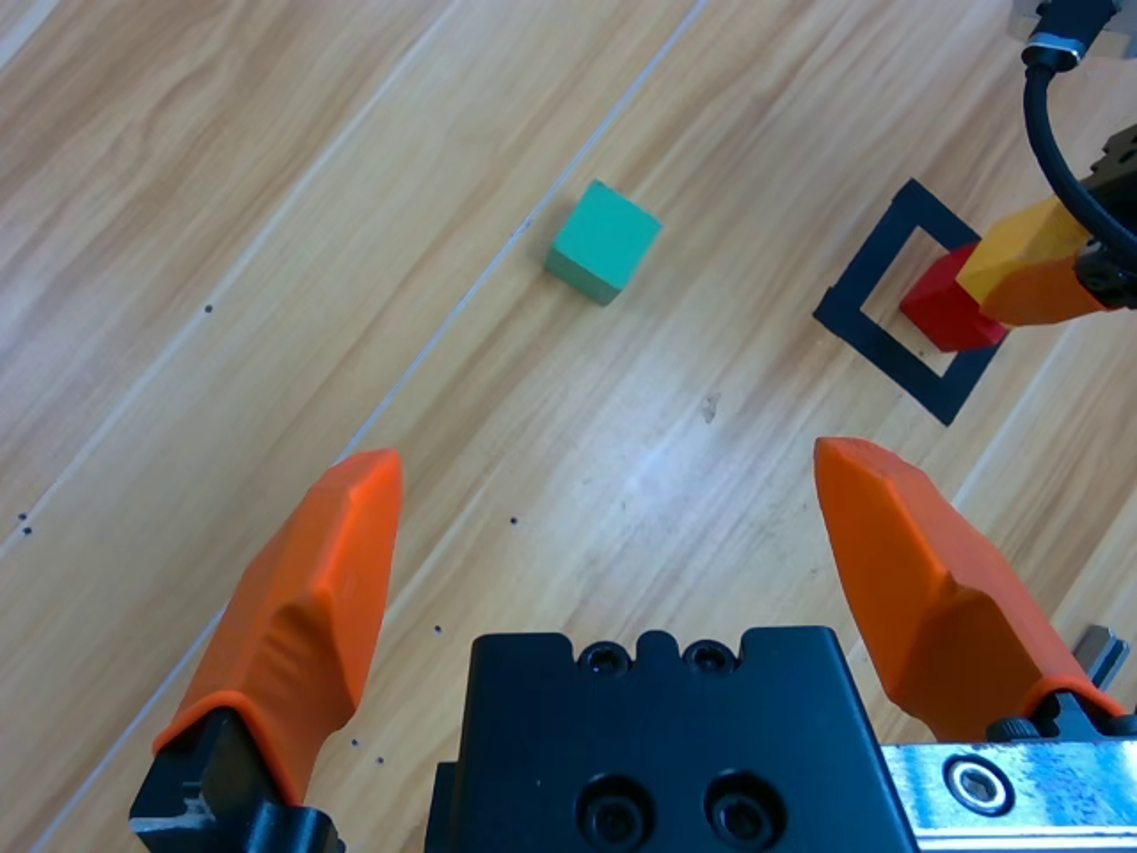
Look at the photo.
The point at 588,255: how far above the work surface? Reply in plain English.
Relative to the work surface, the height of the point at 588,255 is 4.0 cm.
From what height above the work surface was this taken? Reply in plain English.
The camera is 36.6 cm above the work surface.
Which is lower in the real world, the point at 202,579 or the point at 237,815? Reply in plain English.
The one that's lower is the point at 202,579.
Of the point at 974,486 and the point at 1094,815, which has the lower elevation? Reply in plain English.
The one that's lower is the point at 974,486.
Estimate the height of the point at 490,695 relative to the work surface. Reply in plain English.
Measured up from the work surface, the point at 490,695 is at 29.1 cm.
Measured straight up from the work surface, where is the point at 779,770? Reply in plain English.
Measured up from the work surface, the point at 779,770 is at 30.3 cm.
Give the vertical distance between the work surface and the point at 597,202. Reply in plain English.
Relative to the work surface, the height of the point at 597,202 is 4.0 cm.
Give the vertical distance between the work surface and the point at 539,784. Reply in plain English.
The point at 539,784 is 30.0 cm above the work surface.
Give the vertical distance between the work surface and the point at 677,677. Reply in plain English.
Relative to the work surface, the height of the point at 677,677 is 29.2 cm.
